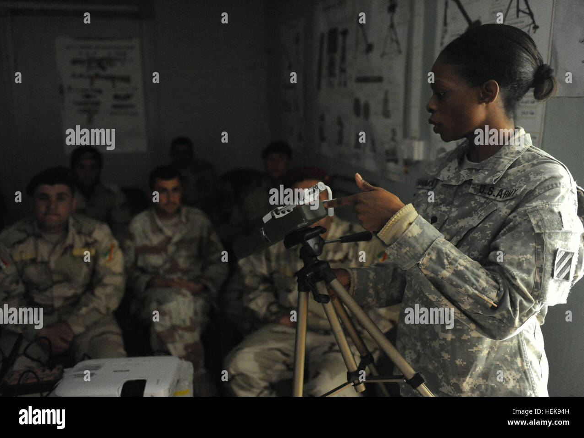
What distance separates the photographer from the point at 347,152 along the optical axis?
2788 mm

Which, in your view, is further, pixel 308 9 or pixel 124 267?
pixel 308 9

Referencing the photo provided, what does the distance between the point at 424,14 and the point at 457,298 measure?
1410 mm

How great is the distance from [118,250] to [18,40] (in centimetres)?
270

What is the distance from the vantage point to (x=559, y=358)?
1273 millimetres

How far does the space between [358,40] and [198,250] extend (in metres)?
1.38

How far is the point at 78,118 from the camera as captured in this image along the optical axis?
414 centimetres

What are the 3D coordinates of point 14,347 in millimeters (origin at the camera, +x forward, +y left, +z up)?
(1386, 793, -367)

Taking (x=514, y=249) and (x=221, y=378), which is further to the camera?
(x=221, y=378)

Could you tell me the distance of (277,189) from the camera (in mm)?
3075

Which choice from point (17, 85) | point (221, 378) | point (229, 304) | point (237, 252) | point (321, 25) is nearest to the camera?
point (237, 252)

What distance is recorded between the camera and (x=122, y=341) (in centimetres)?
204

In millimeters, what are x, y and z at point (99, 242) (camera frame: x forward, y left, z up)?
(2180, 864, -105)

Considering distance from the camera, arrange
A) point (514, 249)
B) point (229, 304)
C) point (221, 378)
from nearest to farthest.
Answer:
point (514, 249) < point (221, 378) < point (229, 304)

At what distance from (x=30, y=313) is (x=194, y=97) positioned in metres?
2.75

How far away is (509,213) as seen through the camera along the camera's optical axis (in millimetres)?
833

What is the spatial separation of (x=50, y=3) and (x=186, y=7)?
3.53 ft

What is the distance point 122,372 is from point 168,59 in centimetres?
352

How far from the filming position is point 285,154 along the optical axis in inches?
126

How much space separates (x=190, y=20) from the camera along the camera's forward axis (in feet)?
13.8

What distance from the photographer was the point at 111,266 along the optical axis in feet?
7.10

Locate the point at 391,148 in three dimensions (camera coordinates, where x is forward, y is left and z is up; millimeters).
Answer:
(2201, -451, 322)

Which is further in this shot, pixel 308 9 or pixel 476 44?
pixel 308 9
